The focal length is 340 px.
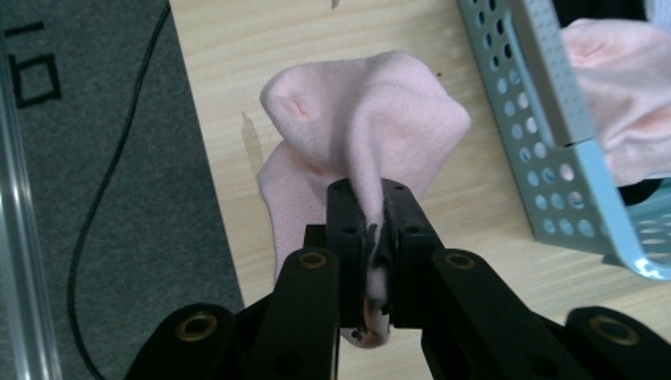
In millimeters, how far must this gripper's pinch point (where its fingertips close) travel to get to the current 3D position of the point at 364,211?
20

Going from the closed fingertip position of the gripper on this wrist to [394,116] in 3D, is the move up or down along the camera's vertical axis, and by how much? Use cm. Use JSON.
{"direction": "up", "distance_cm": 3.4}

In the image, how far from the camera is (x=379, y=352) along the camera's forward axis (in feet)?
0.721

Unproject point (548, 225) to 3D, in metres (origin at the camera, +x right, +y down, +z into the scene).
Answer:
(0.131, 0.022, 0.210)

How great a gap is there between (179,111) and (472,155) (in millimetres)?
813

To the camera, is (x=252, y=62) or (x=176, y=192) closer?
(x=252, y=62)

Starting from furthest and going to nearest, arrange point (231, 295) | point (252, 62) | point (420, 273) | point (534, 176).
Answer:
point (231, 295) → point (252, 62) → point (534, 176) → point (420, 273)

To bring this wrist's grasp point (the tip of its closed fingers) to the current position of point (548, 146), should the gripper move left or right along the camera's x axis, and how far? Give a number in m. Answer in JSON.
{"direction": "right", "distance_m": 0.107}

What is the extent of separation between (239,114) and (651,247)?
0.242 metres

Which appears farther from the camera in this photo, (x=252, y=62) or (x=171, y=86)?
(x=171, y=86)

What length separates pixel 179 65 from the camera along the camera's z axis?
87.0 centimetres

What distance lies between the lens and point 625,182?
0.210 metres

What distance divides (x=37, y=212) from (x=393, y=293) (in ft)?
3.464

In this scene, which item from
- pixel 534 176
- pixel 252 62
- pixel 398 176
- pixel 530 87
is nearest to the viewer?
pixel 398 176

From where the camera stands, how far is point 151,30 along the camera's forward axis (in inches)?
34.49

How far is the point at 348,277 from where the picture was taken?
8.2cm

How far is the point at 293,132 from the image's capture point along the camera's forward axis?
0.129 meters

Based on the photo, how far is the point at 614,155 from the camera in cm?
20.3

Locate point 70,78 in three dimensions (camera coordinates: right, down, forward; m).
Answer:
(-0.670, -0.283, 0.861)

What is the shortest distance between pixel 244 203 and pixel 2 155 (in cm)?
96.7

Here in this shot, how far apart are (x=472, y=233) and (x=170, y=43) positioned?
920 millimetres

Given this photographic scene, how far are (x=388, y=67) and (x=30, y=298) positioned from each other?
1046 mm

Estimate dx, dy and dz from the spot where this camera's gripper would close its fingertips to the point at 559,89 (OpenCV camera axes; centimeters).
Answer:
(8.9, -5.2, 3.6)

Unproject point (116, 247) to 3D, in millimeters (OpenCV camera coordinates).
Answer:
(-534, 140, 830)

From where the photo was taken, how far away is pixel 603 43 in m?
0.212

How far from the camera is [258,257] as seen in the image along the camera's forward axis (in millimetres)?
223

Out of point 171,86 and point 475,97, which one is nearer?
point 475,97
